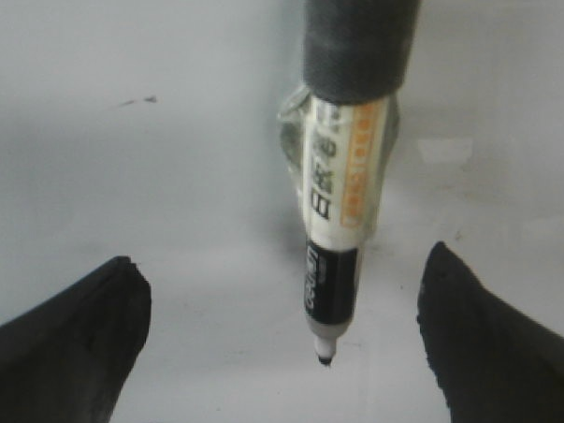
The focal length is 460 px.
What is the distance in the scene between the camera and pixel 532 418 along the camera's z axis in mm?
73

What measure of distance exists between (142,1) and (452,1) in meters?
0.07

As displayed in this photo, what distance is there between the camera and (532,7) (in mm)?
101

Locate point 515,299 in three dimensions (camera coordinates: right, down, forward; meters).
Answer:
(0.089, 0.033, 0.177)

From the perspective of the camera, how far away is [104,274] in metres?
0.10

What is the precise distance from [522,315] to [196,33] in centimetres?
8.8

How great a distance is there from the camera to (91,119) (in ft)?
0.39

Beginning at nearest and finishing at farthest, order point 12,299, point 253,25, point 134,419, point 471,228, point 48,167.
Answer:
1. point 253,25
2. point 48,167
3. point 471,228
4. point 12,299
5. point 134,419

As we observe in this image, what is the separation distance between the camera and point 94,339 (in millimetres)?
90

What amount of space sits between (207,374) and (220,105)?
0.14 m

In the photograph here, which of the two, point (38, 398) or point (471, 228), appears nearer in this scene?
point (38, 398)

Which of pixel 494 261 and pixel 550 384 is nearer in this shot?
pixel 550 384

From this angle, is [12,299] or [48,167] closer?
[48,167]

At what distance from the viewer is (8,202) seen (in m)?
0.14

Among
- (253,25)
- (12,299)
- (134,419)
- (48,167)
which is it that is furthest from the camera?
(134,419)

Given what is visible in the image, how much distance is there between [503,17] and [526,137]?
0.04 m

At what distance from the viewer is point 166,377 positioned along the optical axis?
0.21m

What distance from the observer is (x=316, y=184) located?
0.340 ft

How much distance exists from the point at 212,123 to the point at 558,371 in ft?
0.30

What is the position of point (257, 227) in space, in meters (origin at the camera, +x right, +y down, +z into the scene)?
(-0.008, 0.005, 0.148)

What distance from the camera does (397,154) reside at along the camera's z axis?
128 mm

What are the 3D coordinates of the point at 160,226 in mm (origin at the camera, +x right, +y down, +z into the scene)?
(-39, 5, 146)

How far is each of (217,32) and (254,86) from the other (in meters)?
0.02
